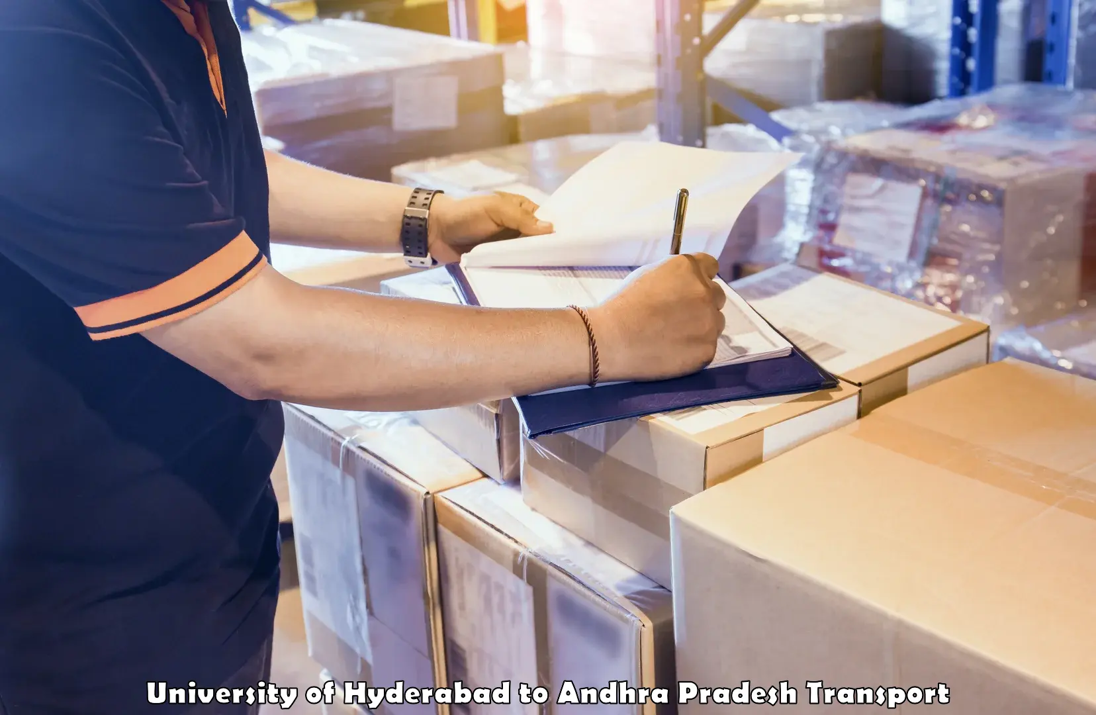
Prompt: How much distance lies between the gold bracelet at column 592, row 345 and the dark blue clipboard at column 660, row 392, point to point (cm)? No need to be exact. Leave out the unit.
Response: 7

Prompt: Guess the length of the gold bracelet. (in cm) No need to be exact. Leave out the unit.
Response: 6

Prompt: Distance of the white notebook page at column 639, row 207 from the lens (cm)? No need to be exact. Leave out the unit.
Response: 137

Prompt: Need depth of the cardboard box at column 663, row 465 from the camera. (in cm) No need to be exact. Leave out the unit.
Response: 118

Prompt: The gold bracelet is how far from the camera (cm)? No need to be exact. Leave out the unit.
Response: 116

